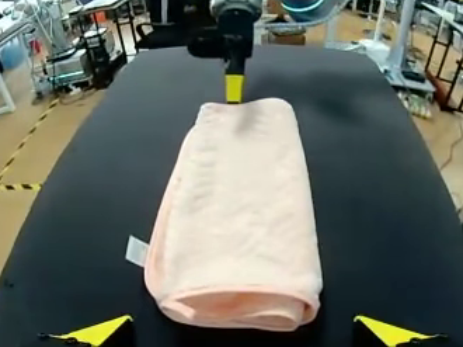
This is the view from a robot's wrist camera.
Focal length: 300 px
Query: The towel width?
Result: It measures about 18.8 cm.
